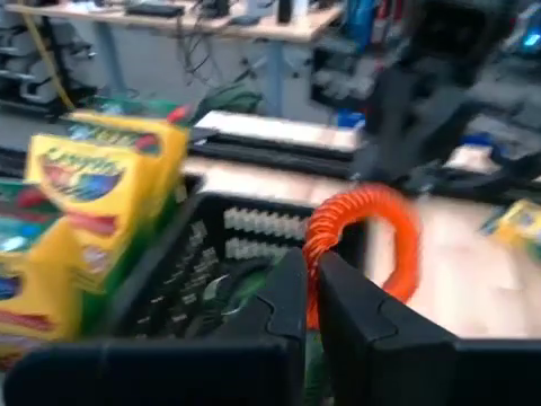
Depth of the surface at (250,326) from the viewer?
63 mm
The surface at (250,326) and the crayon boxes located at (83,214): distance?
179 mm
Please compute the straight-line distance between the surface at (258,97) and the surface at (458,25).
2606 mm
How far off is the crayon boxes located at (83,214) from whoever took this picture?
208 mm
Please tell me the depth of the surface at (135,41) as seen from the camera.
4080 mm
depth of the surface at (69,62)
2761 mm
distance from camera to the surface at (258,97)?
2747 mm
